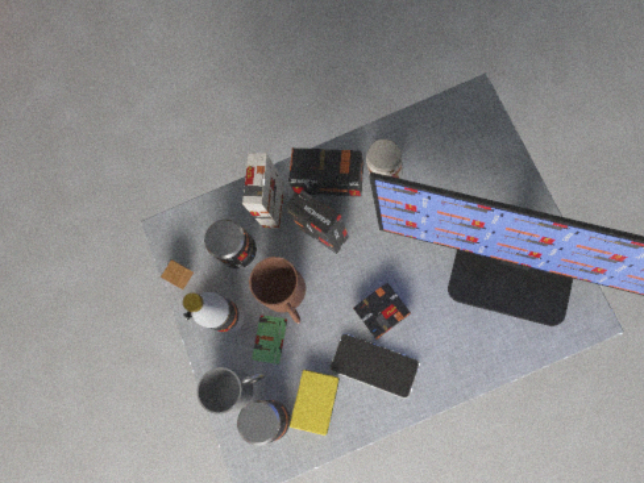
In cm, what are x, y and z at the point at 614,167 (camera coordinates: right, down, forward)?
(84.9, -21.4, 194.1)

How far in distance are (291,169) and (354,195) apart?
138 millimetres

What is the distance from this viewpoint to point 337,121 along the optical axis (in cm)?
208.2

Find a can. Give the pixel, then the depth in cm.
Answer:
(262, 421), 116.7 cm

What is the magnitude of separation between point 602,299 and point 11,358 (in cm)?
165.1

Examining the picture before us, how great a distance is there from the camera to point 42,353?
2.039 meters

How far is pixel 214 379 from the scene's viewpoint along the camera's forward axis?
1283 millimetres

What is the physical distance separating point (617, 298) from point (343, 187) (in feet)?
3.269

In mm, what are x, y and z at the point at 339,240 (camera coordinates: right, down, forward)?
(33, -3, 1272)

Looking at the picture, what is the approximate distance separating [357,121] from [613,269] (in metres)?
1.159

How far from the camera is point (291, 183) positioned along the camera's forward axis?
1.299 meters

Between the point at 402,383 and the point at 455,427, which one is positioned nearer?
the point at 402,383

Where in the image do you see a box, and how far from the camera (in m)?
(327, 171), 1.285 m

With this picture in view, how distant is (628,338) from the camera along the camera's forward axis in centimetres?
183.5

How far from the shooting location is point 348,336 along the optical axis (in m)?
1.281

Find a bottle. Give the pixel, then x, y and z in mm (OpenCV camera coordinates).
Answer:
[214,312], at (-181, 119, 1163)

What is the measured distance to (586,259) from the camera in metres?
1.036

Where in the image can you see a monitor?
(537,250)

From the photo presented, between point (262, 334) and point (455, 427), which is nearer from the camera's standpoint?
point (262, 334)

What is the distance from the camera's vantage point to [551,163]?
1.968 metres
